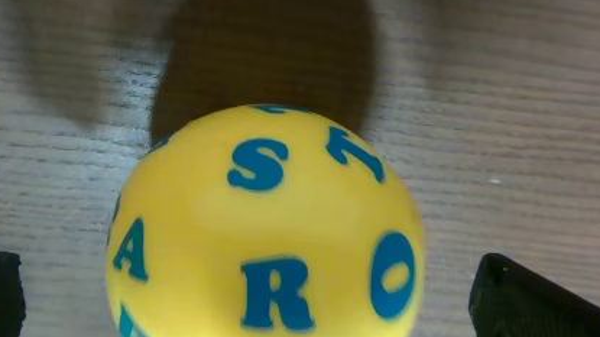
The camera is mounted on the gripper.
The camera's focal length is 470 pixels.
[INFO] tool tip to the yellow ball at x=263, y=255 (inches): 1.0
